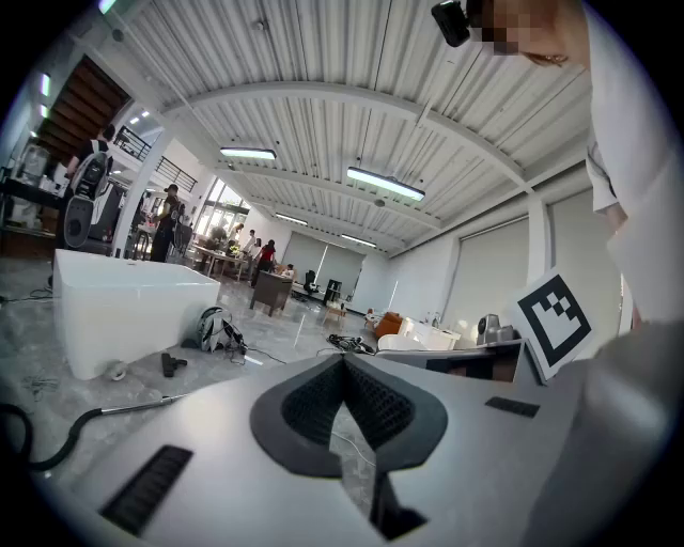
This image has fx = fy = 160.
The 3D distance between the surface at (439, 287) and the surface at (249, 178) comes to 5.32 m.
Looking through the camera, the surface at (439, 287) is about 2.88 m away.
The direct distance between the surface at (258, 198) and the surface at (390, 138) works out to 4.50 m.
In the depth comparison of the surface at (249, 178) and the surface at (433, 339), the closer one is the surface at (433, 339).
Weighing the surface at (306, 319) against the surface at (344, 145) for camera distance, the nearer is the surface at (344, 145).
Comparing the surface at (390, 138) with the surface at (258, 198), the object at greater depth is the surface at (258, 198).
